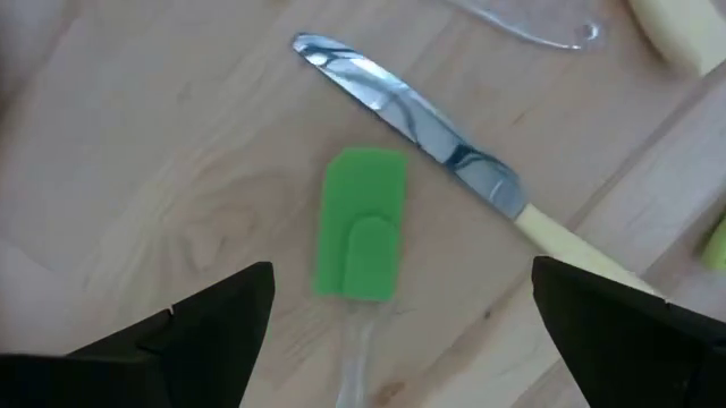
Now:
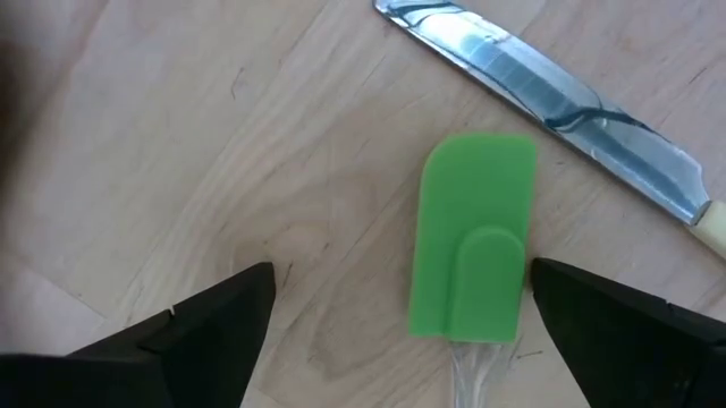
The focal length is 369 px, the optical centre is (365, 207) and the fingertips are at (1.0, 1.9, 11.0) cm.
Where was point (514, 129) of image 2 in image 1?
[396, 145]
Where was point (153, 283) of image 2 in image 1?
[110, 252]
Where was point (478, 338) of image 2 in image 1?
[363, 297]
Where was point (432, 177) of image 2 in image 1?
[331, 180]
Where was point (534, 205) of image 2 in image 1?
[408, 201]
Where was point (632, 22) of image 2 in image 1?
[480, 75]
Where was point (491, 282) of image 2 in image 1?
[373, 256]
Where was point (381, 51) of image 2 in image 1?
[297, 80]
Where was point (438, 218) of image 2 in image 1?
[334, 206]
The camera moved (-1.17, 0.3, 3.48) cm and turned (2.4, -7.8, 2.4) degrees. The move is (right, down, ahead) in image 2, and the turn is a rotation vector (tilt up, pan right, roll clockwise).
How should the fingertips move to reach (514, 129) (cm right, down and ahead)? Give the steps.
In image 1: (396, 145)
Lens distortion: small
Without the rotation = (396, 145) rotated by (-2.4, 7.8, -2.4) degrees = (445, 157)
Parallax in x = 445 - 514 = -69 px
Pixels from centre = 445 - 365 = 80 px
Depth = (focal length * move right - pixels from centre * move ahead) / parallax = (369 * (-1.17) - 80 * 3.48) / (-69) = (-431.73 - 278.4) / (-69) = -710.13 / (-69) = 10.3 cm
Right of the camera = (x - centre x) * depth / focal length = (514 - 365) * 10.3 / 369 = 4.2 cm
Down from the camera = (y - centre y) * depth / focal length = (129 - 207) * 10.3 / 369 = -2.2 cm
From the fingertips = (right, down, depth) - fingertips = (4.2, -2.2, 10.3) - (1.0, 1.9, 11.0) = (3.2, -4.1, -0.7) cm
Between the fingers? no
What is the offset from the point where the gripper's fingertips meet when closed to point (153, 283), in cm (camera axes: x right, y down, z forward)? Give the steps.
In image 1: (110, 252)
Lens distortion: small, but the point shifts too little to triangulate reliably
Depth: about 10.5 cm
Right of the camera = (x - centre x) * depth / focal length = (153 - 365) * 10.5 / 369 = -6.0 cm
Down from the camera = (y - centre y) * depth / focal length = (283 - 207) * 10.5 / 369 = 2.2 cm
From the fingertips = (right, down, depth) - fingertips = (-6.0, 2.2, 10.5) - (1.0, 1.9, 11.0) = (-7.0, 0.3, -0.5) cm
Between the fingers? no
